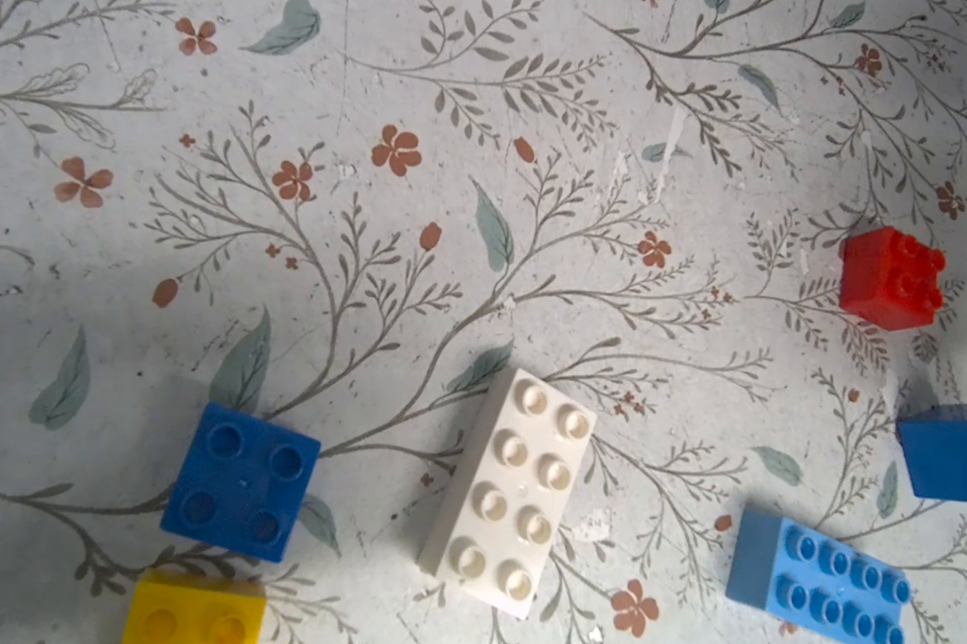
If something struck the blue square brick at (241, 478) on its left as seen in the photo, would the blue square brick at (241, 478) move toward the middle or the edge of the frame?
the middle
Seen through the back of a slide of this image, which side holds the blue square brick at (241, 478), left or right?
right
